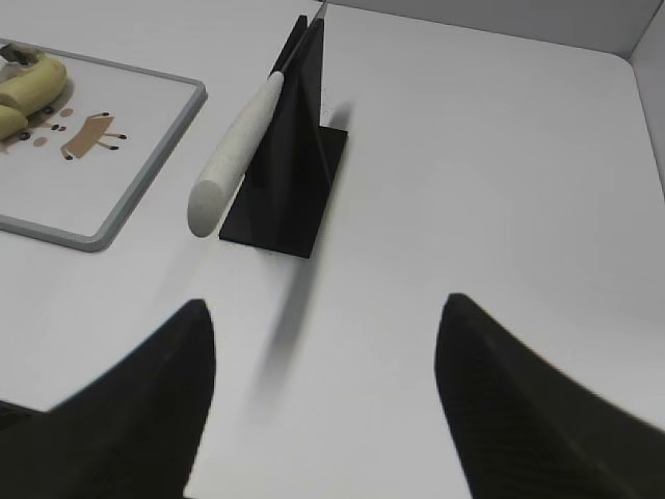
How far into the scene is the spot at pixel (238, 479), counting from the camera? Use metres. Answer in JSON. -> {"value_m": 0.317}
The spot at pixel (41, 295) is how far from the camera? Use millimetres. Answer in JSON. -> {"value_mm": 384}
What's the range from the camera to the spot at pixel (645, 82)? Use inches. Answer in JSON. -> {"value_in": 23.1}
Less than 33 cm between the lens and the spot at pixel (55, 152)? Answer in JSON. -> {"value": false}
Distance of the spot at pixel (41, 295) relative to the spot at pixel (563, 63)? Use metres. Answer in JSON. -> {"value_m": 0.597}
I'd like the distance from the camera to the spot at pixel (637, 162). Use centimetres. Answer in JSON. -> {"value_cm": 51.7}
